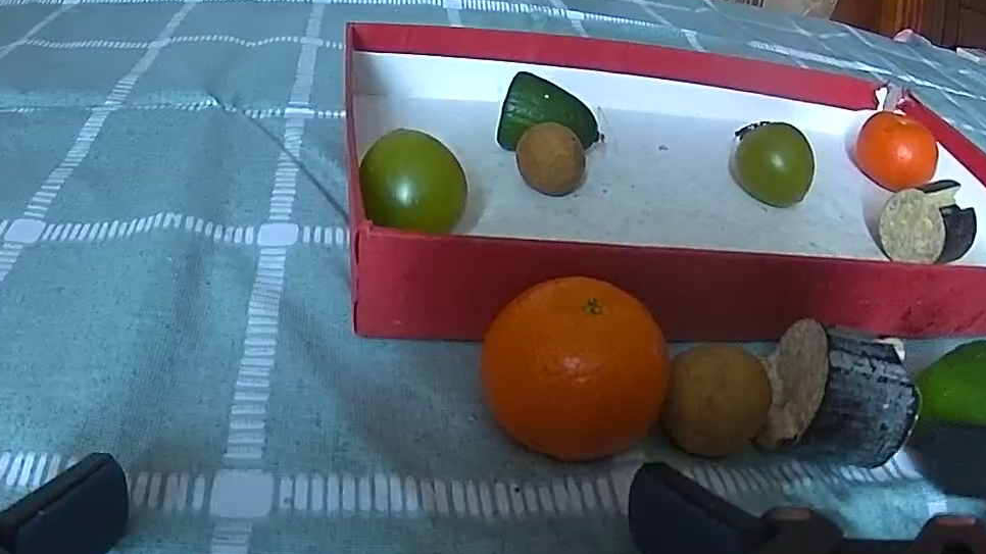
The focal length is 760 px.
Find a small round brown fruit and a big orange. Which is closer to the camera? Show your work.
Small round brown fruit: pixel (550, 154), depth ≈ 26.1 cm
Big orange: pixel (573, 361), depth ≈ 15.8 cm
Compare the depths: 15.8 < 26.1
Closer: big orange
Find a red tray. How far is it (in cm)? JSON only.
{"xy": [720, 265], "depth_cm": 19.3}
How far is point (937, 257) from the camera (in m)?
0.240
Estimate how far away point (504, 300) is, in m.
0.199
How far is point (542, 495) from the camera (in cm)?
16.3
